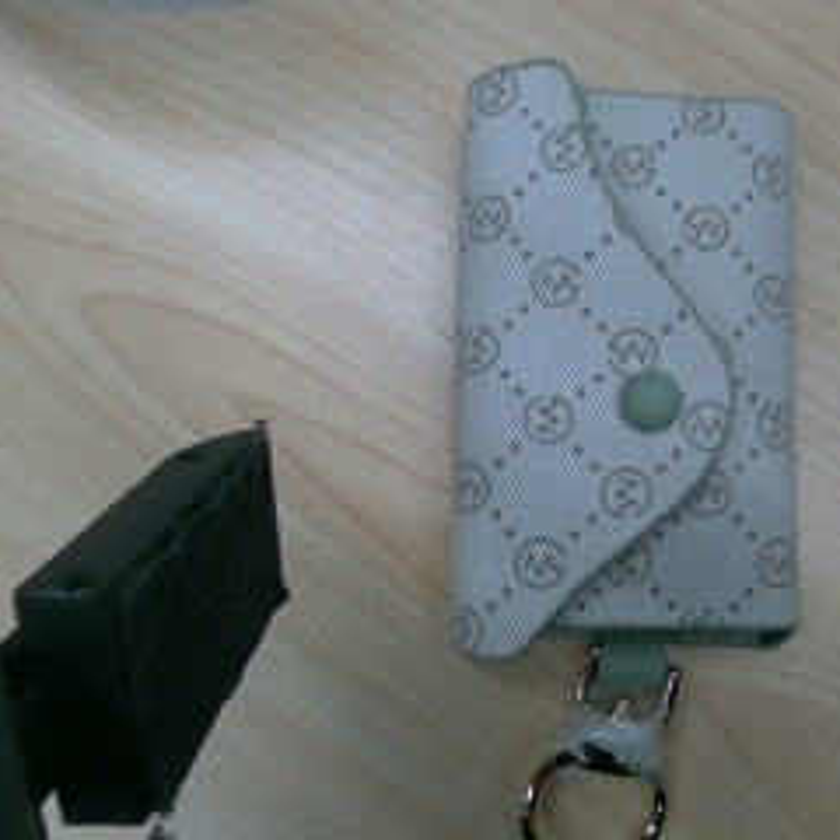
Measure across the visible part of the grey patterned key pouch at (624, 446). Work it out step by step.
Real size ~ 12.6 cm
Endpoints: (624, 96), (624, 771)
Size in pixels = 771 - 96 = 675 px
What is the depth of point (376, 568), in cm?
15.3
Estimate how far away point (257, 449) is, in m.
0.09
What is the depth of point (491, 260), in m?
0.14
